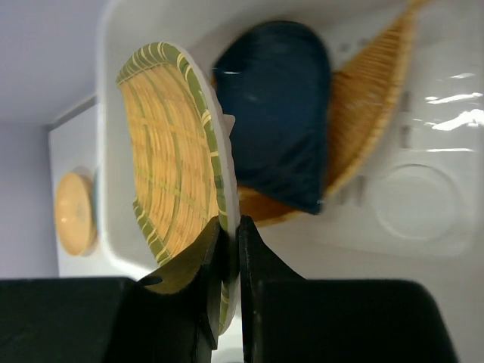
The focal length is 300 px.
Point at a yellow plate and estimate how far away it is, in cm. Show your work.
Location: (74, 223)
Opposite edges: (70, 172), (77, 254)
Span in pixels = sqrt((77 - 70)**2 + (254 - 172)**2) = 82 px
Actual span ~ 19.6 cm
Distance from the camera = focal length * actual span / span in pixels = 300 * 19.6 / 82 = 71.7 cm
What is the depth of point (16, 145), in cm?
82.8
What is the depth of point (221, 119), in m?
0.131
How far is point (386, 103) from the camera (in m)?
0.237
